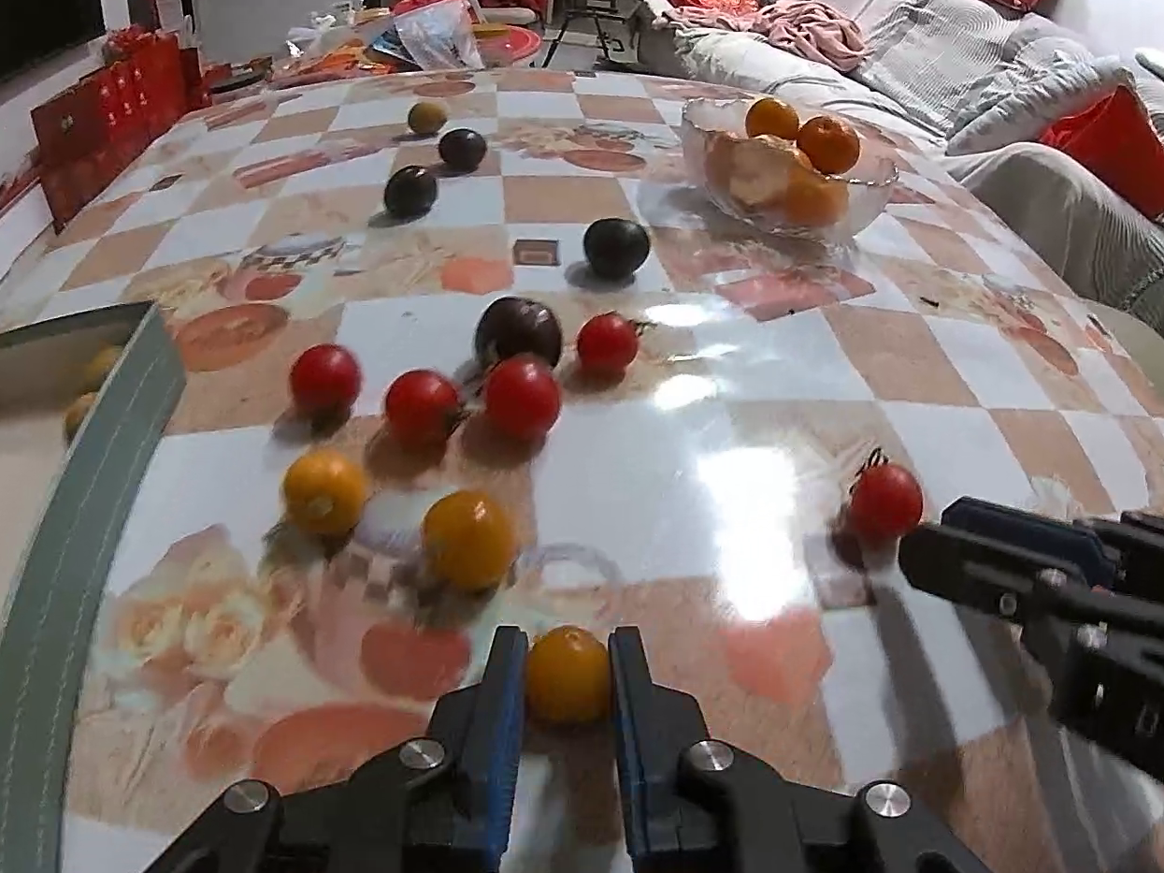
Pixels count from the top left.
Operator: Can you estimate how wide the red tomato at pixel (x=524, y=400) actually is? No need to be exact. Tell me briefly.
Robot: About 2 centimetres across.
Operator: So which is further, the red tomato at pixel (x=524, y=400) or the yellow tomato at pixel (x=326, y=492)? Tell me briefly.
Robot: The red tomato is more distant.
